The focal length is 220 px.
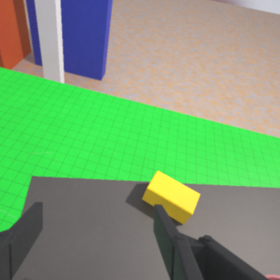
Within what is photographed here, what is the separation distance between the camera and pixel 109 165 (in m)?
0.37

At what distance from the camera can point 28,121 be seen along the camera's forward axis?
392 millimetres

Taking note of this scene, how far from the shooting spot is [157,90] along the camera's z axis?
181.3 cm

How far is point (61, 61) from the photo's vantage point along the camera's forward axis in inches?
50.45

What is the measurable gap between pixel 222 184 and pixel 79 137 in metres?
0.25

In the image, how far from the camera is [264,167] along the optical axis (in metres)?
0.44

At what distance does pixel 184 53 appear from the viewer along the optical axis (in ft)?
7.72

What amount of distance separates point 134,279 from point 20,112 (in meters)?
0.33

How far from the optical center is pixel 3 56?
1505 millimetres

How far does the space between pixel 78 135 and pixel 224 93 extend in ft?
5.96

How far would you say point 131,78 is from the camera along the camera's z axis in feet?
6.10

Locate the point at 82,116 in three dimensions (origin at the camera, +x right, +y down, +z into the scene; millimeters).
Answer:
(-114, -48, 429)

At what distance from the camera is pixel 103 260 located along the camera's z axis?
10.68 inches

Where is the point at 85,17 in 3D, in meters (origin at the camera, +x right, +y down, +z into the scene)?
(-0.360, -0.808, 1.420)

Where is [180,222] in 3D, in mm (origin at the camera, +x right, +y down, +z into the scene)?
(55, 113, 324)
